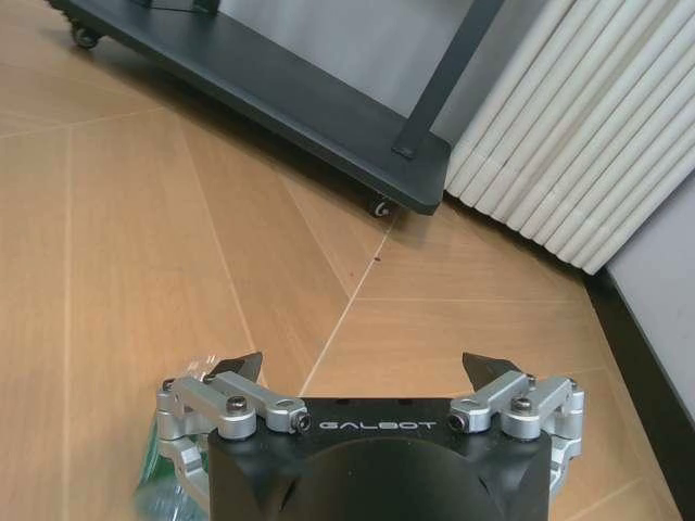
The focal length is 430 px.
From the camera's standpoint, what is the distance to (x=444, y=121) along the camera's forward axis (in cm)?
98.4

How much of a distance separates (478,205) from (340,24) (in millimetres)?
521

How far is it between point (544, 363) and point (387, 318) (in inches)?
10.15

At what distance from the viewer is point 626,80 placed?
733mm

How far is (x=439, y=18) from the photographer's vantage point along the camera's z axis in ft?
2.96

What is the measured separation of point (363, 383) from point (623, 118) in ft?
2.31

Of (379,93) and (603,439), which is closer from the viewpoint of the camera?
(603,439)

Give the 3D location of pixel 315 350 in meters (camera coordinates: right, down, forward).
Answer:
(-0.026, 0.083, 0.416)

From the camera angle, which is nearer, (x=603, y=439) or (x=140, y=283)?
(x=140, y=283)

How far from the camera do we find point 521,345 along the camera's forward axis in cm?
60.4

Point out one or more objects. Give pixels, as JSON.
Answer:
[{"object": "bottle", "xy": [166, 481]}]

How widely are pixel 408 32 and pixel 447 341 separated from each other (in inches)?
28.71

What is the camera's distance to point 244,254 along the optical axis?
0.48 m

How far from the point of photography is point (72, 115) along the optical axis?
0.54 metres

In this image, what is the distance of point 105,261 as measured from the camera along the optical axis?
1.256ft

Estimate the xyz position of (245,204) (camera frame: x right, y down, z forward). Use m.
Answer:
(-0.127, -0.080, 0.560)

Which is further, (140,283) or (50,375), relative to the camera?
(140,283)

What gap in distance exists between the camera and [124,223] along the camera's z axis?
1.412 ft
